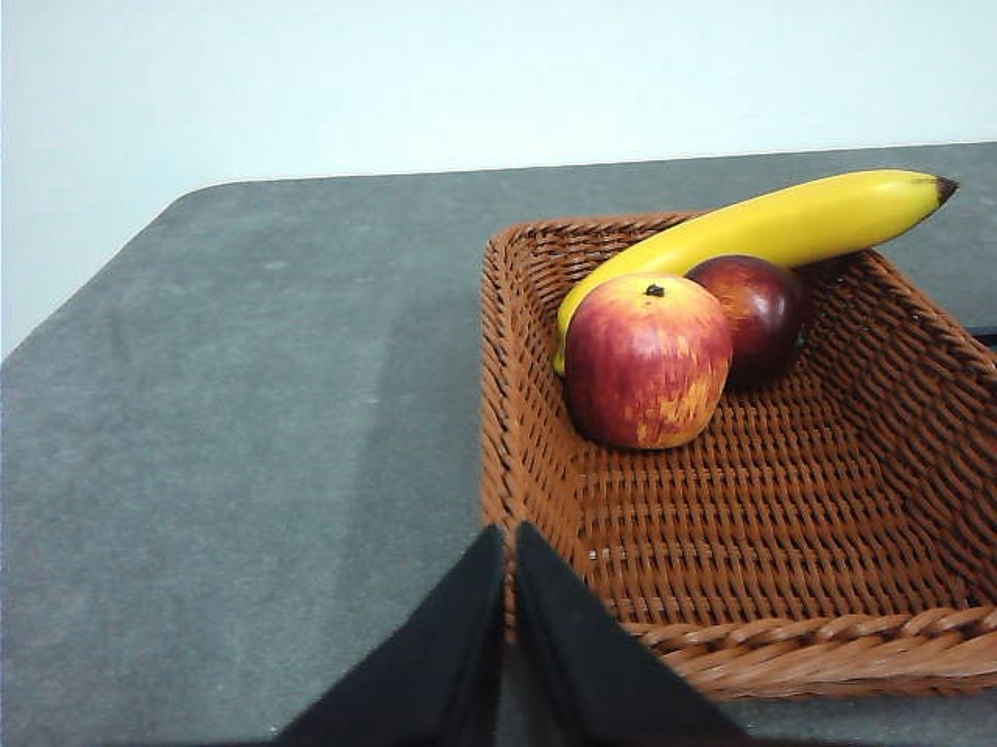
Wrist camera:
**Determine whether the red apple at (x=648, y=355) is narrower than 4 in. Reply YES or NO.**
YES.

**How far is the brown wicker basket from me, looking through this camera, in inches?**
About 10.8 in.

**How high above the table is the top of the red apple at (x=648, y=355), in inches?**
About 3.2 in.

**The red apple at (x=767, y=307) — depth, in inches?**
About 12.6 in.

